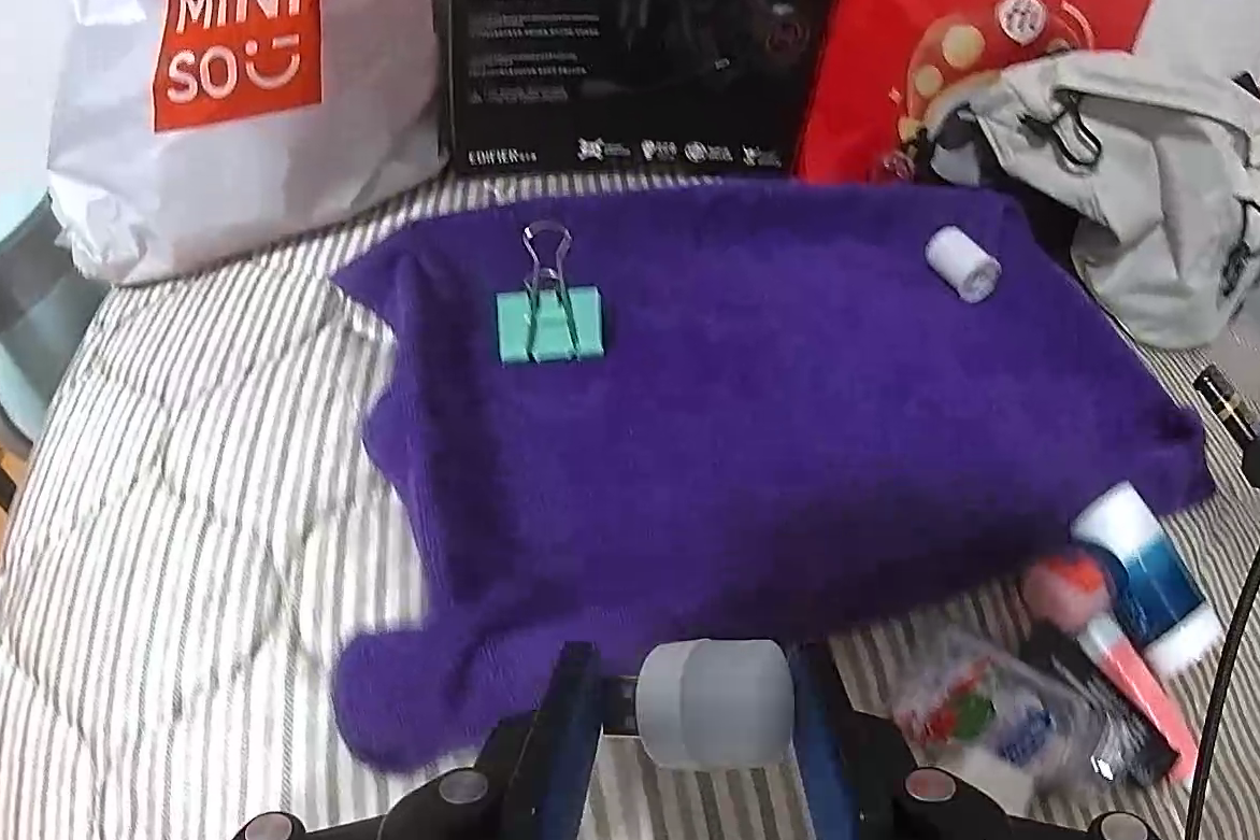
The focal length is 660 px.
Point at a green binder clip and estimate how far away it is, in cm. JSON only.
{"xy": [545, 321], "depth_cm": 25.2}
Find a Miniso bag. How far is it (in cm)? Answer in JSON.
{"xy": [253, 59], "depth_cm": 19.0}
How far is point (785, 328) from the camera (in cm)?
29.1
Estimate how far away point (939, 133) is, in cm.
34.6
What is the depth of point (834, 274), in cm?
32.4
